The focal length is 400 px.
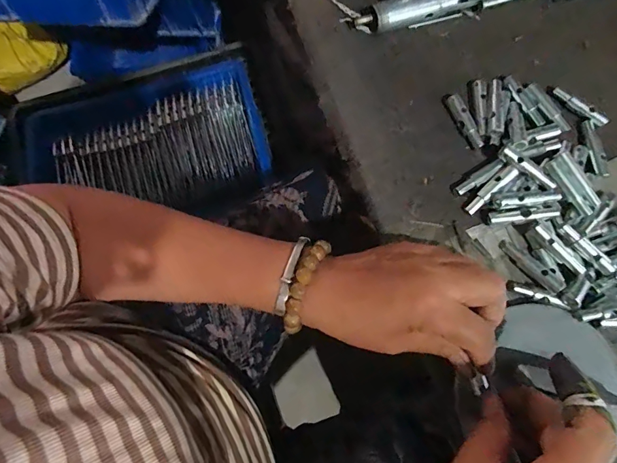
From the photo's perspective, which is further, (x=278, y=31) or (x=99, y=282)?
(x=278, y=31)

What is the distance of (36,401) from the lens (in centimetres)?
21.7

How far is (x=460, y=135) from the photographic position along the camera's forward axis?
345 mm

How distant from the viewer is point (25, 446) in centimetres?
20.0

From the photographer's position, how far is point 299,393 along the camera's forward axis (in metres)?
0.950

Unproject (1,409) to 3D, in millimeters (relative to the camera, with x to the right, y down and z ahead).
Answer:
(-154, 89, 201)

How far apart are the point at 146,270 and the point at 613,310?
0.354 meters

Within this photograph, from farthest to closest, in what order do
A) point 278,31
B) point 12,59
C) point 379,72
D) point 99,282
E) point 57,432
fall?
point 12,59
point 278,31
point 379,72
point 99,282
point 57,432

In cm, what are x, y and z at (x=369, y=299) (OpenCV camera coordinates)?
(4.1, 4.6, 27.1)

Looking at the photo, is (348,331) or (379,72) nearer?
(348,331)

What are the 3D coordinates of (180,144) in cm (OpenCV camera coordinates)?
(-19.7, -13.5, 61.9)

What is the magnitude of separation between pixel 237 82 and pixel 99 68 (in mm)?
614

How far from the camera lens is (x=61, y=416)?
0.731 ft

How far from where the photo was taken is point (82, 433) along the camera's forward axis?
226 millimetres

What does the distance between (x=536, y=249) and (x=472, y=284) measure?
89mm

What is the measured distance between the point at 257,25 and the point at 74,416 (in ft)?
2.555

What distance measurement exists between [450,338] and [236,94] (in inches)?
19.44

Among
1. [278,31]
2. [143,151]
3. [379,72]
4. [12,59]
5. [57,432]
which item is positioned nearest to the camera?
[57,432]

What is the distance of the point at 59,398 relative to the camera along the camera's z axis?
228 mm

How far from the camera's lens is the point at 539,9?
1.225ft

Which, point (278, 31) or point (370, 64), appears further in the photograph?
point (278, 31)

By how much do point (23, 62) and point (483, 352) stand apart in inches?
46.21

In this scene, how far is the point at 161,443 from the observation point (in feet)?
0.875
